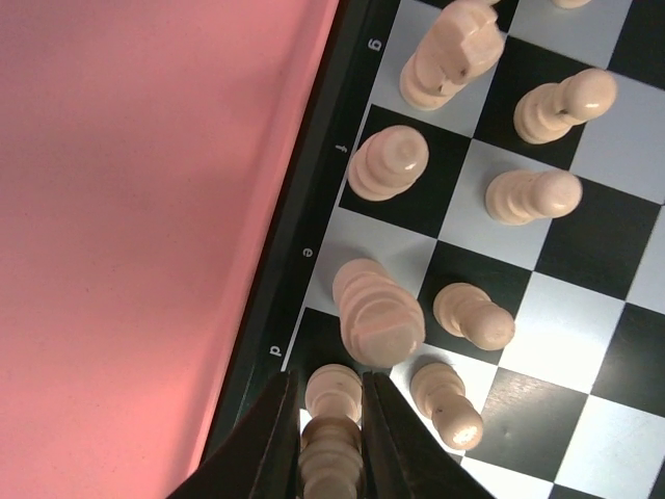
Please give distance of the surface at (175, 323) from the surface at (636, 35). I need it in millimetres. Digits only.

168

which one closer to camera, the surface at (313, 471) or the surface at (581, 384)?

surface at (313, 471)

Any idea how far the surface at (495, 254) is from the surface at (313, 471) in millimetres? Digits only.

81

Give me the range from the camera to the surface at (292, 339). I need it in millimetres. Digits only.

124

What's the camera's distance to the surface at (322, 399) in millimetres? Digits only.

108

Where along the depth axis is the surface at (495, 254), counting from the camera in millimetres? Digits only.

123

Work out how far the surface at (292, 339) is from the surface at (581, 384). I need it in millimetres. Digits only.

92

